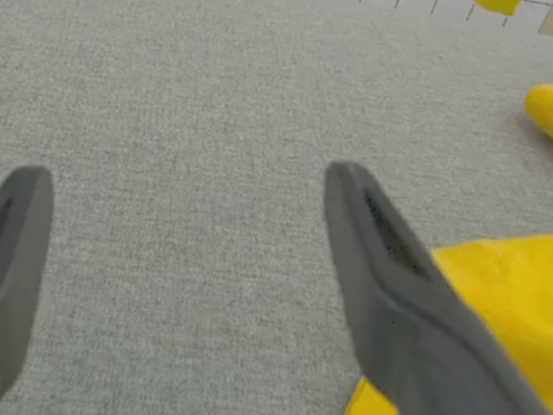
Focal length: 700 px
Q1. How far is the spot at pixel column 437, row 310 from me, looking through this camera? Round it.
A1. 9 centimeters

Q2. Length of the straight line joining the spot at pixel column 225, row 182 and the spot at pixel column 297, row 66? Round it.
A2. 10 centimeters

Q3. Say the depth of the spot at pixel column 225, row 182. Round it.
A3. 26 centimeters

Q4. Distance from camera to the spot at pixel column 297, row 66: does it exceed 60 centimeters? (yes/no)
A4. no

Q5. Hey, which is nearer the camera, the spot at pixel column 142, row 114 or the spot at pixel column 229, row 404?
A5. the spot at pixel column 229, row 404

